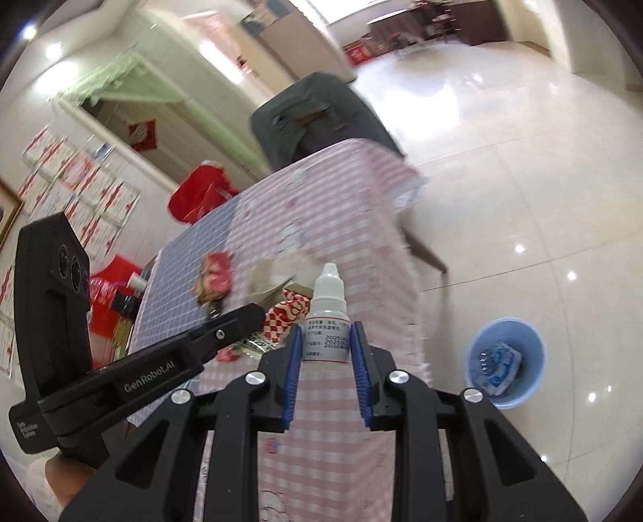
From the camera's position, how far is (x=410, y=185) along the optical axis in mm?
571

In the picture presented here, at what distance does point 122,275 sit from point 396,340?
1.251m

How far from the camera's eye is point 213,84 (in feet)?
5.230

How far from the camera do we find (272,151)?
1.075m

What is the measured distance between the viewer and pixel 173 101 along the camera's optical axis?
4.873 ft

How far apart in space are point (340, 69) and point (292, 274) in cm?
367.8

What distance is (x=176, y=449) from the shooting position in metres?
0.043

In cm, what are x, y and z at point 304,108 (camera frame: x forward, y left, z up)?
(91.1, 8.4, 70.1)

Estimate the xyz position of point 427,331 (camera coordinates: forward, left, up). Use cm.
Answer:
(89.1, -40.5, -24.1)

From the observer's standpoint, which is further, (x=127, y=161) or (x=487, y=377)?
(x=127, y=161)

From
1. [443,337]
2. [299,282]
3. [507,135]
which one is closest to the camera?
[299,282]

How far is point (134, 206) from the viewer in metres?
1.209

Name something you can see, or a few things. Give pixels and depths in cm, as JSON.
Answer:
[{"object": "blue trash bin", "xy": [506, 363], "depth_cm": 60.8}, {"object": "grey jacket", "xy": [317, 117], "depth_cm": 95.4}, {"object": "small white dropper bottle", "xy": [328, 317], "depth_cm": 12.1}]

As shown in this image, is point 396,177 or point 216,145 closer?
point 396,177

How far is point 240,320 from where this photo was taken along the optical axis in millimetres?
145

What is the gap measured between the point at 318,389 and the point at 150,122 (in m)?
2.692

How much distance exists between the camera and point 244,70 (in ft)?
5.904

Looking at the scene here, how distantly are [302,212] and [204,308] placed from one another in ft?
0.963
